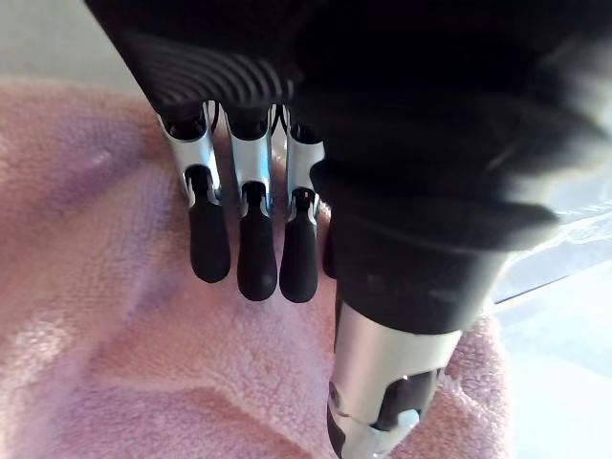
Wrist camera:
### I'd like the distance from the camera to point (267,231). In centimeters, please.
The depth is 11.9 centimeters.

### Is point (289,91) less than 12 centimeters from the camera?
Yep

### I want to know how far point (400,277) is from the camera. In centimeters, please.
Its depth is about 6.0 centimeters.

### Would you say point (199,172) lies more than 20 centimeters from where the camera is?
Nope

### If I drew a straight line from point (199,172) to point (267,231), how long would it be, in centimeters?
Around 3.4 centimeters.

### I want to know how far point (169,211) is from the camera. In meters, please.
It's about 0.114 meters away.

